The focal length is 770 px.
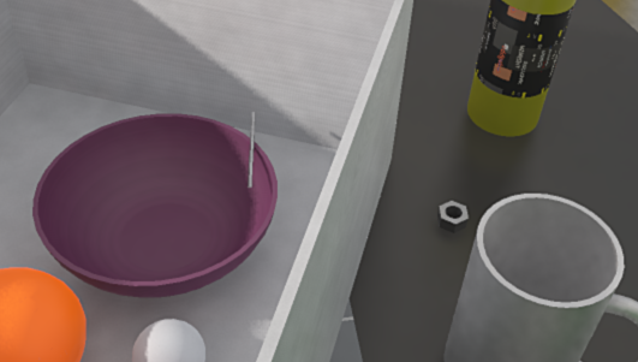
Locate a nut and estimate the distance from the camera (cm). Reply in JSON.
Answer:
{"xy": [455, 212], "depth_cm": 54.6}

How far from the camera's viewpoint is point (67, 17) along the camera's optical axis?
1.875 feet

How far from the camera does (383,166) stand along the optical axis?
21.19 inches

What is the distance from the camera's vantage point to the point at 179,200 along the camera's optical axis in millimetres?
541

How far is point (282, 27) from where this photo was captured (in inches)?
20.64

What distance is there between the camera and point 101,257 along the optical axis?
1.640ft

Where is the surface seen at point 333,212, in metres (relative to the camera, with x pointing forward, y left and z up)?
(0.339, -0.006, -0.014)

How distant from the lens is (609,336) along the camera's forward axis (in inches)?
18.93

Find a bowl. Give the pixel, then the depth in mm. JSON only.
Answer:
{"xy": [155, 205], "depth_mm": 537}

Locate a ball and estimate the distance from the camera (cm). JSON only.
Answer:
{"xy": [168, 355], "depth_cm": 41.7}

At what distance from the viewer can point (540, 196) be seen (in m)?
0.409

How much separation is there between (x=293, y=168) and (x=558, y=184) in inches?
7.91

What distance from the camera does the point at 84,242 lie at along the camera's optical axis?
502 millimetres

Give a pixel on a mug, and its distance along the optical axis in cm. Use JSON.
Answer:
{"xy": [529, 331], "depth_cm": 37.6}

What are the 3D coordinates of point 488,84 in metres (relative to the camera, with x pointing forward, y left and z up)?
(0.589, -0.131, 0.075)

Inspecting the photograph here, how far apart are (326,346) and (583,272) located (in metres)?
0.149
